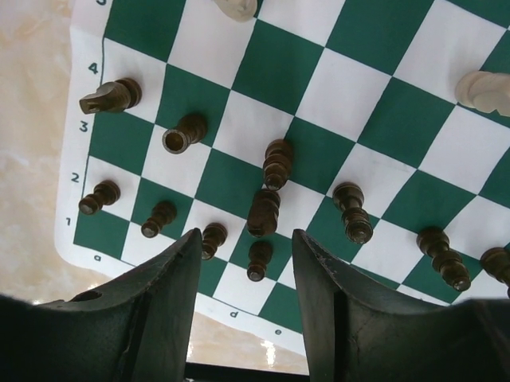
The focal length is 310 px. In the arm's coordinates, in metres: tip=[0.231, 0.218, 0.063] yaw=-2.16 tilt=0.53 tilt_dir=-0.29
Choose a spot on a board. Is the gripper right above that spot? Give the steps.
Board: at (351, 79)
Where the gripper would land: (253, 220)
Error right in the picture ~ 0.046 m
Error up in the picture ~ 0.070 m
Picture right, in the arm's axes = (cos(yaw), sin(yaw)) = (cos(-2.16), sin(-2.16)) = (-0.556, -0.831)
Picture up, in the arm's axes = (-sin(yaw), cos(yaw)) = (0.831, -0.556)
Move = error right * picture right + error up * picture up = 0.046 * (-0.556, -0.831) + 0.070 * (0.831, -0.556) = (0.033, -0.077) m
New position = tip + move = (0.231, 0.218) + (0.033, -0.077) = (0.264, 0.141) m
Length of the move = sqrt(0.033**2 + (-0.077)**2) = 0.084 m
Lined up (within 0.02 m)? 0.084 >= 0.02, so no
